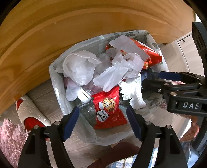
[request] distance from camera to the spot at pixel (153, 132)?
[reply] About 5.0 centimetres.
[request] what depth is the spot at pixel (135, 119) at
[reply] It's 7.8 centimetres away.
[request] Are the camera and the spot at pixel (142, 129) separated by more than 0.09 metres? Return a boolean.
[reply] False
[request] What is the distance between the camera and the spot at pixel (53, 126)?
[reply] About 6.4 centimetres.
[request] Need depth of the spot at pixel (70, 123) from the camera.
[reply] Close to 7.8 centimetres.
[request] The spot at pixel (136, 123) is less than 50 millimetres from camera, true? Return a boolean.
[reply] False
